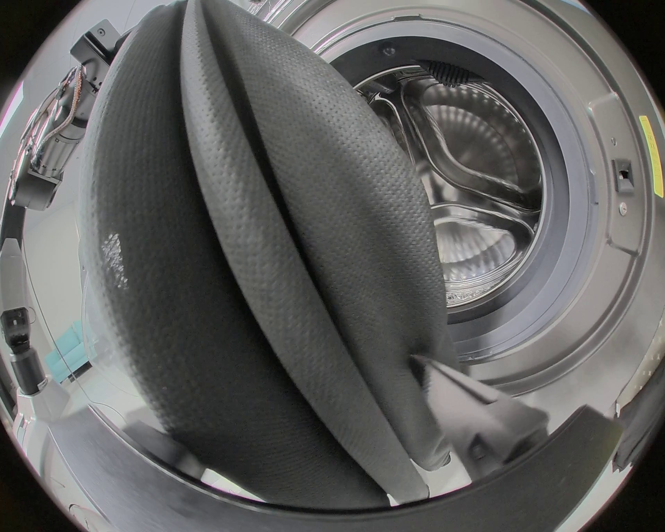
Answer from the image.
- What's the range from the camera to the point at column 396, row 127? Reply in plain English.
- The depth is 331 mm.
- What's the depth to the drum seen at column 478, row 209? Reply in plain English.
- Depth: 302 mm.
- please estimate depth for the point at column 446, row 173
Reply in plain English.
- About 304 mm.
- What's the 3D distance the point at column 466, row 210 to the drum seen at column 478, row 209? Reply in plain English.
- roughly 27 mm
- How far does the point at column 415, row 159 lie from the point of view of this shot? Reply in plain English.
- Its depth is about 327 mm.
